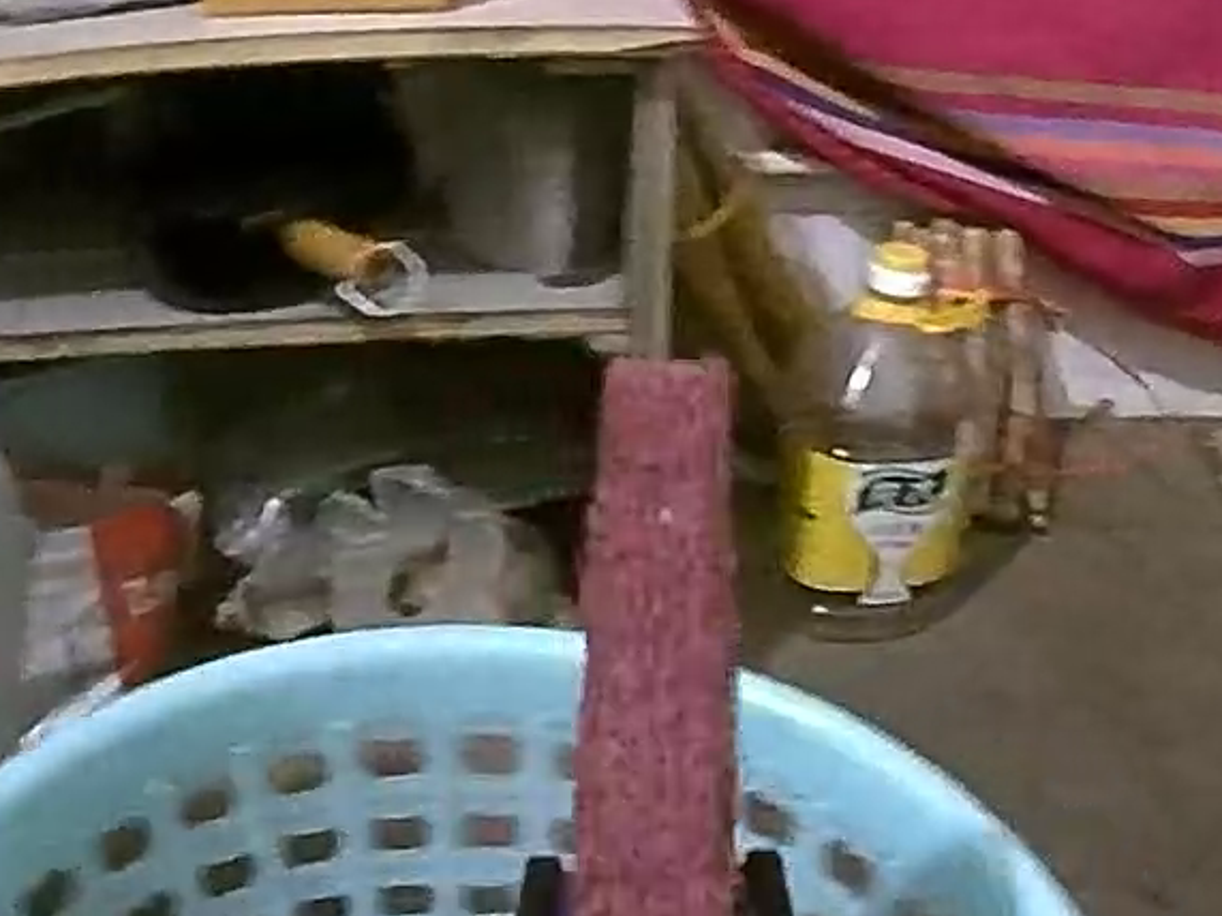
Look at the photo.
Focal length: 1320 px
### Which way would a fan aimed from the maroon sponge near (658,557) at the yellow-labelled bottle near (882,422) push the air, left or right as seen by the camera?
right

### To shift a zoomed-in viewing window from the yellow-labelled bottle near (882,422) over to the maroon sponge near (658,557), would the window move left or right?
left

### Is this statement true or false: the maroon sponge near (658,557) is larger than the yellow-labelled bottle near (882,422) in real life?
false

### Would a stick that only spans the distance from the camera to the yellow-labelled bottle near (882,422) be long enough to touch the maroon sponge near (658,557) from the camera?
yes

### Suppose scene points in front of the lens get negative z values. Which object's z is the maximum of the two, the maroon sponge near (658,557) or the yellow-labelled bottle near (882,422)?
the maroon sponge

